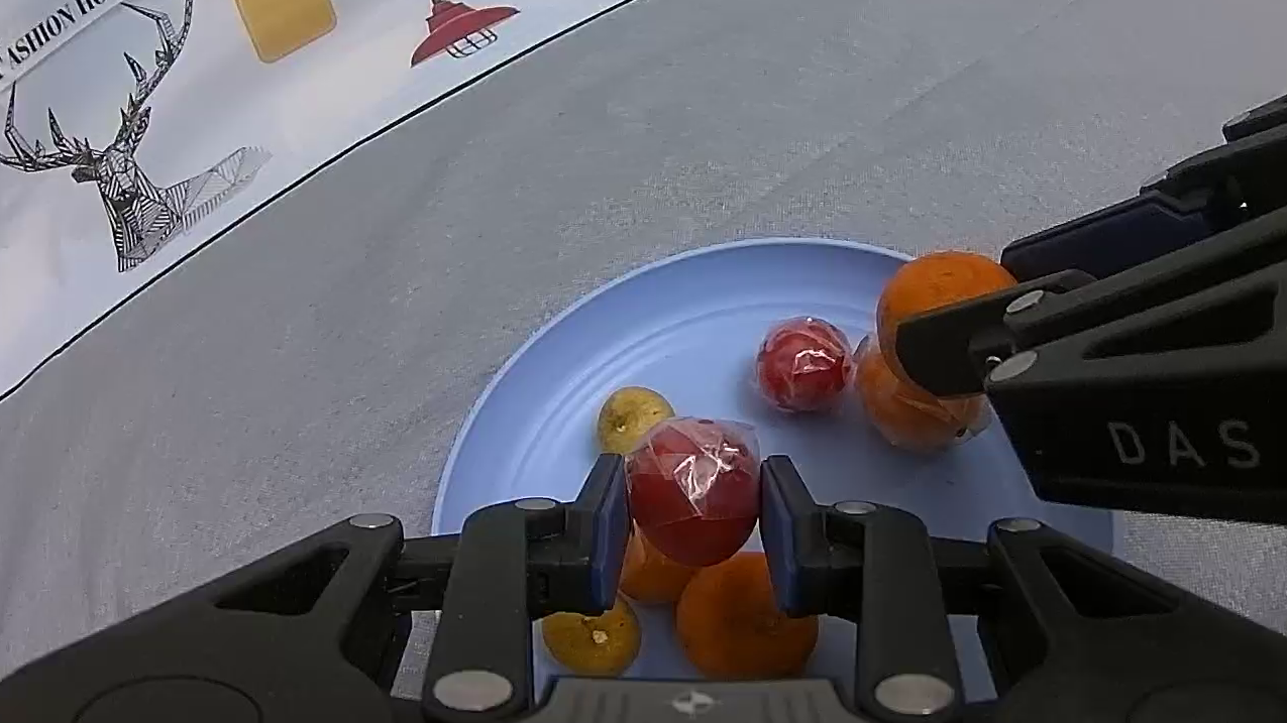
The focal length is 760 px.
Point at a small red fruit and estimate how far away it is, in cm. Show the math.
Location: (801, 365)
Opposite edges: (756, 365), (853, 365)
Size in the image = 853 − 756 = 97 px
True size ≈ 2.5 cm
Depth = focal length × true size ÷ size in the image = 760 × 2.5 ÷ 97 = 19.6 cm
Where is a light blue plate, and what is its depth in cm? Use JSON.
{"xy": [678, 324], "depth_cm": 22.2}
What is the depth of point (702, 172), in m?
0.285
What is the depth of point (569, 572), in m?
0.096
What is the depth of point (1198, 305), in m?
0.067
